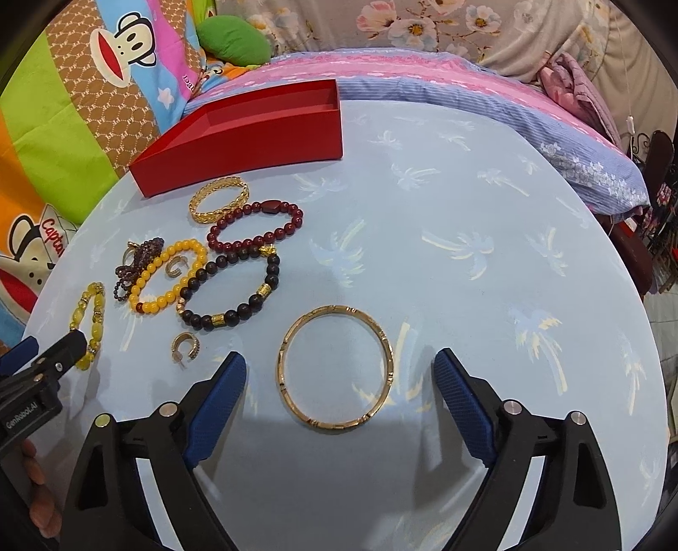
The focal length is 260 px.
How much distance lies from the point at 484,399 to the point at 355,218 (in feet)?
0.463

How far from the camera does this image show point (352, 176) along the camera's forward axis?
213 millimetres

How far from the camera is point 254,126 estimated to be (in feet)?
0.640

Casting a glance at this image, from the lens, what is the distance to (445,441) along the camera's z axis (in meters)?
0.094

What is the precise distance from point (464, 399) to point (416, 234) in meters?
0.114

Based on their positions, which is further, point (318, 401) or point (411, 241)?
point (411, 241)

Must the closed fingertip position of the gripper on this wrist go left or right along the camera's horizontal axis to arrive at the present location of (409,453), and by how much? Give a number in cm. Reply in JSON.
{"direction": "right", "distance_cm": 2.9}

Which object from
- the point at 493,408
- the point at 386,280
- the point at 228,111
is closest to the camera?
the point at 493,408

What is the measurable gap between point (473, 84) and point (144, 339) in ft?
2.502

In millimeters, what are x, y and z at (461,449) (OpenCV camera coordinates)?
(53, 73, 91)

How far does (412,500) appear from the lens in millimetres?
79

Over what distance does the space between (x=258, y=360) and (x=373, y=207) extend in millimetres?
130

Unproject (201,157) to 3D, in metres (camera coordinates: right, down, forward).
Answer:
(-0.137, -0.127, 0.212)

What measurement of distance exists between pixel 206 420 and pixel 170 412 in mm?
13

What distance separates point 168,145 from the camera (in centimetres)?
27.0

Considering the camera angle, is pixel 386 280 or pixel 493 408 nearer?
pixel 493 408

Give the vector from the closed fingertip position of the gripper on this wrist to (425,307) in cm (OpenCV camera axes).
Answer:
(4.4, -2.5, 0.5)

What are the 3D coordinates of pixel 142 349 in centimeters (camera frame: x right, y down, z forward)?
(-12.5, 4.1, 12.8)

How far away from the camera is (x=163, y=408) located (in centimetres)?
6.5

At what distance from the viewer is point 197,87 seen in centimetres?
47.5

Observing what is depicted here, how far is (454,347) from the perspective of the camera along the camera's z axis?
119 millimetres

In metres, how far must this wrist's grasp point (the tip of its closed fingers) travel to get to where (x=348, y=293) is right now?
0.035

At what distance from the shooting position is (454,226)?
0.169 meters

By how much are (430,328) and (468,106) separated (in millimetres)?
490

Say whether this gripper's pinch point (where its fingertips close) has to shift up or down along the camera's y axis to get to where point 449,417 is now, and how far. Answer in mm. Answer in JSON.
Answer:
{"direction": "down", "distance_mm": 23}

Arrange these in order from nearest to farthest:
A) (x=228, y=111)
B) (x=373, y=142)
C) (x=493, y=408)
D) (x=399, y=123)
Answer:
(x=493, y=408) → (x=373, y=142) → (x=399, y=123) → (x=228, y=111)
